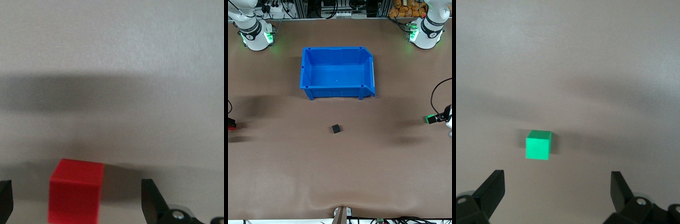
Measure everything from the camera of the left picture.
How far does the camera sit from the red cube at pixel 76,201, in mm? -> 143 millimetres.
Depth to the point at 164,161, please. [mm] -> Roughly 171 millimetres from the viewpoint.
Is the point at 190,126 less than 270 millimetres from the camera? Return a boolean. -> true
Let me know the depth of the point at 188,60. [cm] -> Its depth is about 16 centimetres.
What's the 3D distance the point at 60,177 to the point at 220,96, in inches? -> Somewhere around 5 inches.
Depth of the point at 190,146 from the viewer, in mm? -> Close to 168 millimetres.
